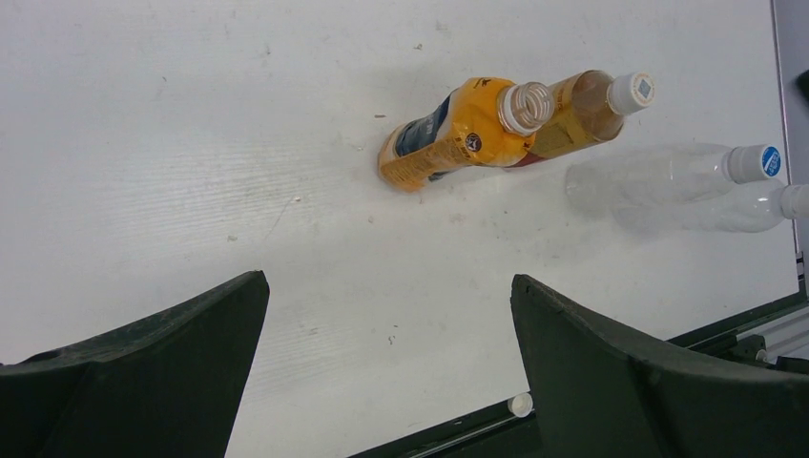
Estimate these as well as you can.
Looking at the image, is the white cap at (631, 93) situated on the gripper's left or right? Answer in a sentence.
The white cap at (631, 93) is positioned to the gripper's right.

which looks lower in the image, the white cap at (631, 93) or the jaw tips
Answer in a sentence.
The jaw tips are lower in the image.

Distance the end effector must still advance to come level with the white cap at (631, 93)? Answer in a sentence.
Along the tool axis, the white cap at (631, 93) sits beyond the tool tip by 20.6 cm.

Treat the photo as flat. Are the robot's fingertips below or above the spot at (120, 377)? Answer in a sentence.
In the photo, the robot's fingertips are above the spot at (120, 377).

